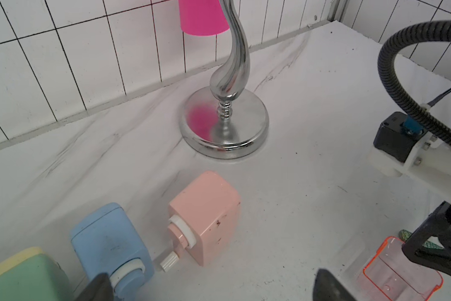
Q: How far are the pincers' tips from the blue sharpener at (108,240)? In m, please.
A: Roughly 0.186 m
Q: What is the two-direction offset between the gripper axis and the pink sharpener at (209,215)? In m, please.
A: Right by 0.008 m / down by 0.108 m
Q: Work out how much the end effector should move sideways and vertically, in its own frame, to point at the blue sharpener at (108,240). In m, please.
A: Left by 0.085 m / down by 0.114 m
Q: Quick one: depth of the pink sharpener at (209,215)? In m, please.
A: Roughly 0.271 m
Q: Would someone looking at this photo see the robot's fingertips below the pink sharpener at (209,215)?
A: Yes
